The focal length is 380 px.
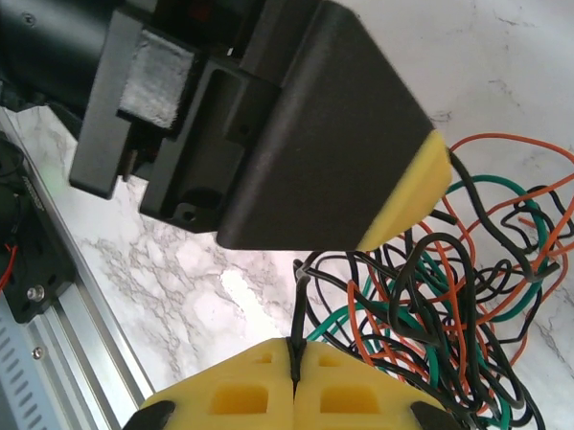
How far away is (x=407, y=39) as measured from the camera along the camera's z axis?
0.25 m

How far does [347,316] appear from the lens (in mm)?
222

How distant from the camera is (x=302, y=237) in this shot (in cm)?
9.3

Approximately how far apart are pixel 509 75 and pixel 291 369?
0.759ft

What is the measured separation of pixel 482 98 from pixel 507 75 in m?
0.02

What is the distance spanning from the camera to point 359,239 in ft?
0.32

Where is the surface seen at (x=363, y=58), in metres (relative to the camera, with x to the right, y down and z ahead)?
(0.015, -0.031, 0.075)

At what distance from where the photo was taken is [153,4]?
74mm

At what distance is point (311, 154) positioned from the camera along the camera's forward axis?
0.272 ft

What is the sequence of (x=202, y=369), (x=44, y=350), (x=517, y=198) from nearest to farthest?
1. (x=517, y=198)
2. (x=202, y=369)
3. (x=44, y=350)

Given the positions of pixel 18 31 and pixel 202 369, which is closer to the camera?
pixel 18 31

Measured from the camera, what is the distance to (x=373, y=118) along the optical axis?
0.08 m

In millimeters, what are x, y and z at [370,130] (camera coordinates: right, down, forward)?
(18, -18, 82)

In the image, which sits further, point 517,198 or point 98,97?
point 517,198

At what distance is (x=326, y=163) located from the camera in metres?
0.08

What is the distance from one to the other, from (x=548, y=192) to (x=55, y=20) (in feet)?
0.75

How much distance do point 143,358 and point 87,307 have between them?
0.07m
